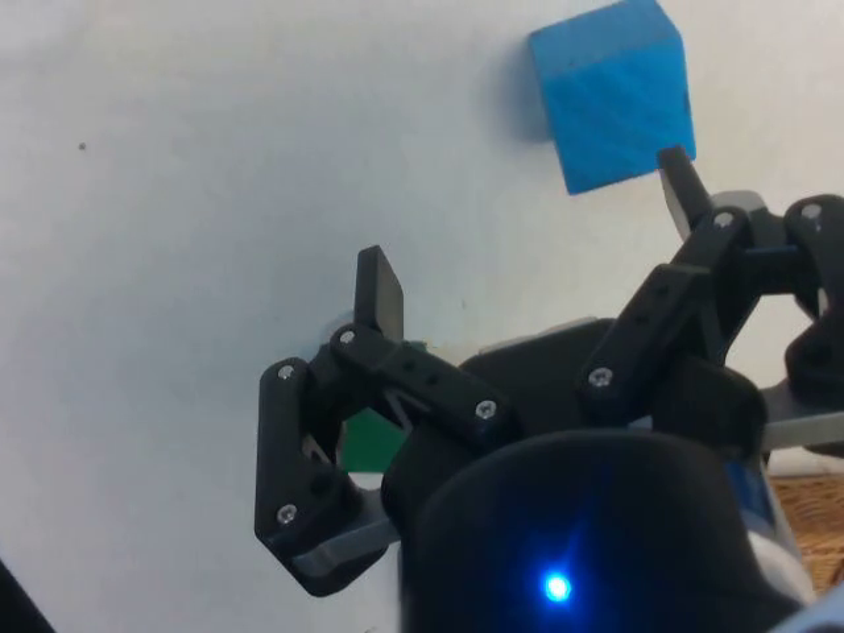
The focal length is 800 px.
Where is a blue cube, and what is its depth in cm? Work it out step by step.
Location: (611, 94)
Edges: (545, 112), (686, 72)
Size in the image = sqrt((686 - 545)^2 + (112 - 72)^2) = 147 px
Actual size: about 4.9 cm
Distance = focal length * actual size / size in the image = 800 * 4.9 / 147 = 26.7 cm
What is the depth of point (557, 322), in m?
0.415
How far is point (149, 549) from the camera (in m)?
0.538
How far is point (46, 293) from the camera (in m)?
0.406
